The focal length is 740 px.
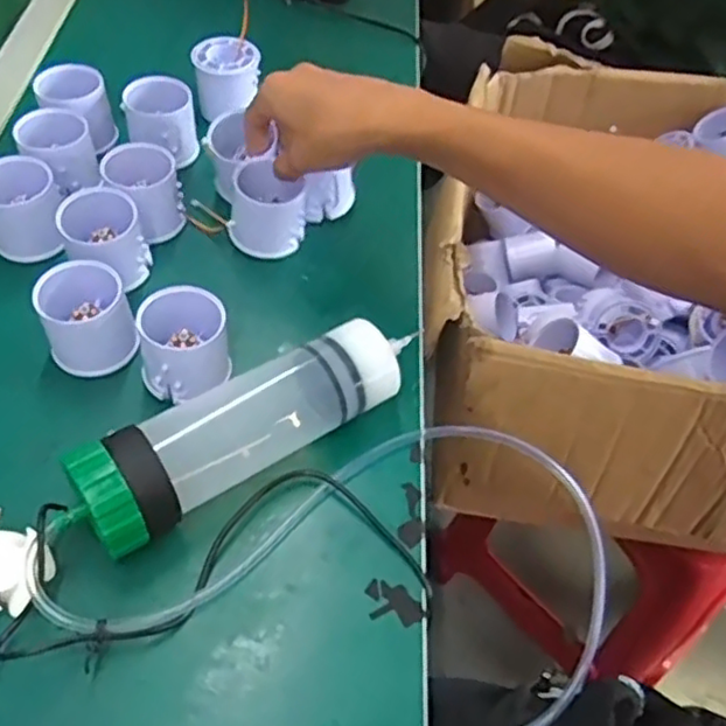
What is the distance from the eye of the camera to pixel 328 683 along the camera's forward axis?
375 millimetres

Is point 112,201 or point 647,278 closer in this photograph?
point 647,278

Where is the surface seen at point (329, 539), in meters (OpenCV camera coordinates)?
(-0.019, 0.101, 0.423)

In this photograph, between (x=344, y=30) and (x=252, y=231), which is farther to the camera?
(x=344, y=30)

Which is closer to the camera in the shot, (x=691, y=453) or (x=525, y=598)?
(x=691, y=453)

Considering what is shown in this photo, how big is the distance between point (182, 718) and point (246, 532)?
0.331 ft

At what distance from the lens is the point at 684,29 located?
92.8cm

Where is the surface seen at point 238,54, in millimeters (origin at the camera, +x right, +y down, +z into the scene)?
(-104, -258, 622)

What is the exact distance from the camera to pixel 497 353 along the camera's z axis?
53.0cm

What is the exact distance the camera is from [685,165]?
399mm

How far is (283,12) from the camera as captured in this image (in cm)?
80.3

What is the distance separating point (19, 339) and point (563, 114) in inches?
22.40

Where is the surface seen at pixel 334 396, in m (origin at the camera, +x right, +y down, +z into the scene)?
(-0.017, 0.019, 0.435)

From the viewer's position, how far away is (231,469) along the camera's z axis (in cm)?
44.2

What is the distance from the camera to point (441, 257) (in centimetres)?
57.0

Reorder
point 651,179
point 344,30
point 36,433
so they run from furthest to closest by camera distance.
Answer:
point 344,30 → point 36,433 → point 651,179

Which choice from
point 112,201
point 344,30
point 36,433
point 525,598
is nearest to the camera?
point 36,433

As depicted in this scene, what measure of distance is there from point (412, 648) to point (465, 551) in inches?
28.09

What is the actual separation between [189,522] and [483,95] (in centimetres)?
50.6

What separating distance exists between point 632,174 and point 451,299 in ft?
0.560

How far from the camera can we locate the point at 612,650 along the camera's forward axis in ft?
2.969

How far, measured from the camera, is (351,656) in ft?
1.254

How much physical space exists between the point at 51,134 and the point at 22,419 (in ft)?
0.733
